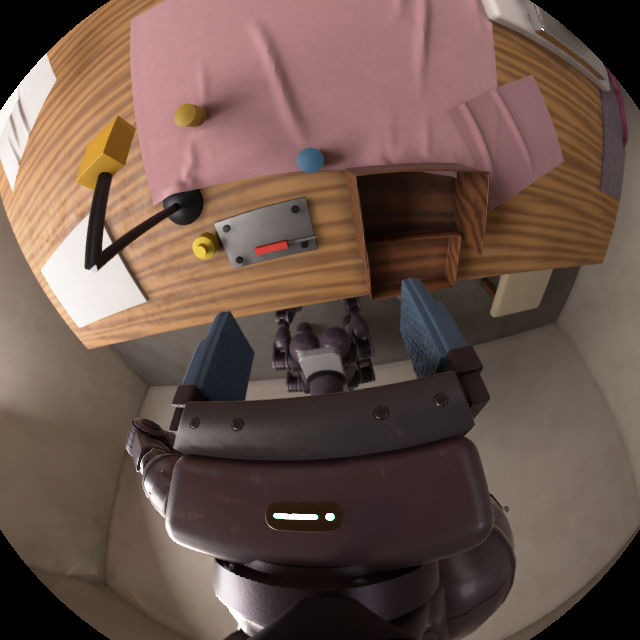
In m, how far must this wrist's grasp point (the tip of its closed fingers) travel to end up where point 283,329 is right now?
1.063

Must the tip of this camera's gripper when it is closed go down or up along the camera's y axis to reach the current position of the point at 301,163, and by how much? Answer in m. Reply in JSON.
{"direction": "up", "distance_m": 0.283}

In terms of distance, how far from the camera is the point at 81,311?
598 millimetres

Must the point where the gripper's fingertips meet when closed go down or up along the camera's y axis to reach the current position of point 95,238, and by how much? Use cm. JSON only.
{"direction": "up", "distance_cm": 11.2}

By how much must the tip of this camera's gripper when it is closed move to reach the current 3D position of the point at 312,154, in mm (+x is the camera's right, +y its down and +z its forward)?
(-13, -295, 207)

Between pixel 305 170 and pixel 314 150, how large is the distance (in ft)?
0.139

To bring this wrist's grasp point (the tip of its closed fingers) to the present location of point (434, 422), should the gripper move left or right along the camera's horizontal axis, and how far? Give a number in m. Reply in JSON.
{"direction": "right", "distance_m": 0.031}

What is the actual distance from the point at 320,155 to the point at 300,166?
4.2 cm

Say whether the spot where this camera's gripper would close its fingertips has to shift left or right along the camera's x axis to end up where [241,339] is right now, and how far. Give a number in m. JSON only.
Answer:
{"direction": "left", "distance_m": 0.046}

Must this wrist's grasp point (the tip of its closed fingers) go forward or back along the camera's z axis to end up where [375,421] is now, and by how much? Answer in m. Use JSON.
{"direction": "back", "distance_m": 0.074}

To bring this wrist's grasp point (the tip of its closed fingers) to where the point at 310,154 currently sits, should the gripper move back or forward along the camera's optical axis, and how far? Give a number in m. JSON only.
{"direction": "forward", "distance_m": 0.206}

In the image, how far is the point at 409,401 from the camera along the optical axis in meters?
0.059

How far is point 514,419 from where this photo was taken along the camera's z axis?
4.176ft

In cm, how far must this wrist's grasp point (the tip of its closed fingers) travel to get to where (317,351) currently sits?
87.9

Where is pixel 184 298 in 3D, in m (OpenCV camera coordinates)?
(-0.407, -0.065, 0.609)

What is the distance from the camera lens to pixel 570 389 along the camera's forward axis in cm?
118.1

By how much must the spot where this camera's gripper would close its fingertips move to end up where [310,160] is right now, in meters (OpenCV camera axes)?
(-0.016, -0.287, 0.214)

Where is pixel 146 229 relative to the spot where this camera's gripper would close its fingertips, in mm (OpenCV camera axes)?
(-306, -160, 174)

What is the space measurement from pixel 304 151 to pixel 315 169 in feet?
0.134

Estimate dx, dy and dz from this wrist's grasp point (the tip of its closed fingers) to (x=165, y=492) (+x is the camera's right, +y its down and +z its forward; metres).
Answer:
(-0.239, 0.267, 0.097)
